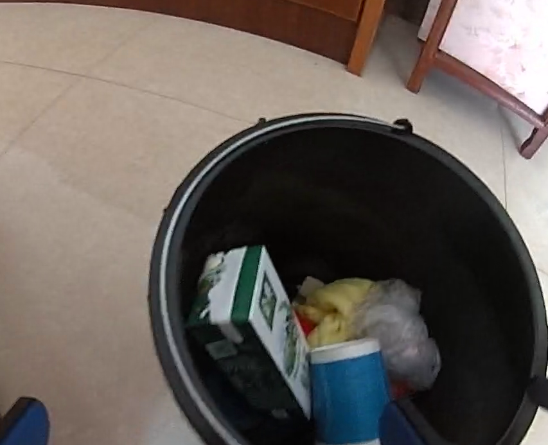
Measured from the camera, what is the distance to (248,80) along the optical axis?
67.7cm

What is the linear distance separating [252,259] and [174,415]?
0.24 meters

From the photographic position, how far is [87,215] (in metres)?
0.47

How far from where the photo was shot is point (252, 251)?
22.8 cm

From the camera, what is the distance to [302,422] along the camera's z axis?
265mm

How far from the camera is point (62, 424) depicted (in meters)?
0.33

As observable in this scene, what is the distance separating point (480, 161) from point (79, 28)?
0.89 meters

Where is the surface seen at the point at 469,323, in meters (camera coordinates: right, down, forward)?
(0.157, 0.072, 0.275)

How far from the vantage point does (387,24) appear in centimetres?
93.2

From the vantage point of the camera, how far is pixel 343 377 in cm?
25.1

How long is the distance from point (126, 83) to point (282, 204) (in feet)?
1.59

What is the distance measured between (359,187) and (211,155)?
13.3cm

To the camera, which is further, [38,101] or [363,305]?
[38,101]

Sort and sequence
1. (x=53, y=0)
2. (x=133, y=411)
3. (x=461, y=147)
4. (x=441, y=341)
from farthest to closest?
(x=53, y=0), (x=461, y=147), (x=133, y=411), (x=441, y=341)

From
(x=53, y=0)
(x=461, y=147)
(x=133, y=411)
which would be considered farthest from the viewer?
(x=53, y=0)

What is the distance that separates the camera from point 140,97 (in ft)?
2.03

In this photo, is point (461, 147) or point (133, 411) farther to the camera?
point (461, 147)

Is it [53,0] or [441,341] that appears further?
[53,0]

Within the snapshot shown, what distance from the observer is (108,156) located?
0.54 meters

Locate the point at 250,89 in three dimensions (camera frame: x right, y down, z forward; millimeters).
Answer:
(-35, -234, 661)

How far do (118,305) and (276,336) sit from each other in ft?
0.85

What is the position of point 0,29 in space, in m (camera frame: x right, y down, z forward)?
(-0.673, -0.554, 0.757)

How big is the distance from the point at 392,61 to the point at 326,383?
76.6 centimetres
